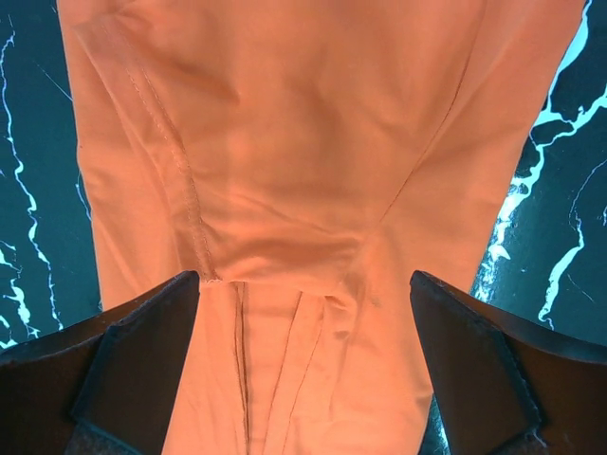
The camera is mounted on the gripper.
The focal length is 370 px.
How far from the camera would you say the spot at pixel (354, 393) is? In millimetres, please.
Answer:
237
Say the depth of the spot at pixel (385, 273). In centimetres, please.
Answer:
20.3
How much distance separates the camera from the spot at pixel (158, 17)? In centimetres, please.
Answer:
17.5
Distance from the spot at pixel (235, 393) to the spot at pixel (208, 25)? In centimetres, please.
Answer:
22.3
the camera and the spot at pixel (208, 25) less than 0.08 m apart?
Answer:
nope
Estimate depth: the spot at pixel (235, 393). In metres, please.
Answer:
0.253
